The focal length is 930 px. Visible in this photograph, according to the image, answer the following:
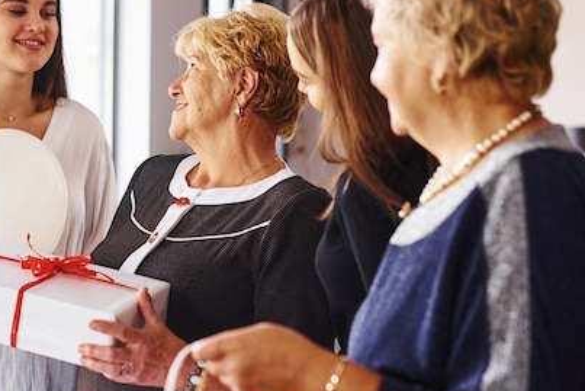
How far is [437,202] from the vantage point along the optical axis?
3.14ft

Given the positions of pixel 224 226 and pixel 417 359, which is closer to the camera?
pixel 417 359

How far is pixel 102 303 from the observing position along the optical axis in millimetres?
1315

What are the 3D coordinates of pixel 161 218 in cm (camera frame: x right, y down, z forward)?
(-23, 4, 163)

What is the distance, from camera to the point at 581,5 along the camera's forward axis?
7715 mm

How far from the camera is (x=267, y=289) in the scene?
57.0 inches

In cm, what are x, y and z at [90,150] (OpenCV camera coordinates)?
(-41, -9, 188)

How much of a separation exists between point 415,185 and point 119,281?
492 millimetres

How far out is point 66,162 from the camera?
1.84 metres

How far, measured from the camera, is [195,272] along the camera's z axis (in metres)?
1.51

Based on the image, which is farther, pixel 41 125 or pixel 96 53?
pixel 96 53

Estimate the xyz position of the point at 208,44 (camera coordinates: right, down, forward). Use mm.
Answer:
(-146, -262, 1604)

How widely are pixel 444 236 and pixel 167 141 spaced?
495 cm

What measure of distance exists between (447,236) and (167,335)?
1.90 feet

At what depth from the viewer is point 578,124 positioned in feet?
25.2

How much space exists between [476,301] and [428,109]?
0.20m

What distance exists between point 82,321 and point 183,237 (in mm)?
312

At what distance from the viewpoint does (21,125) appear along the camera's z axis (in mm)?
1831

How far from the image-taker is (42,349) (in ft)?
4.32

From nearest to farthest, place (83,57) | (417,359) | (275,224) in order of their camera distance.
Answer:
(417,359) < (275,224) < (83,57)

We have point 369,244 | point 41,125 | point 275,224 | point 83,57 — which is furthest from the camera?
point 83,57

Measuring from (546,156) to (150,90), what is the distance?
4.77 meters

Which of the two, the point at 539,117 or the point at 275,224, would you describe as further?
the point at 275,224
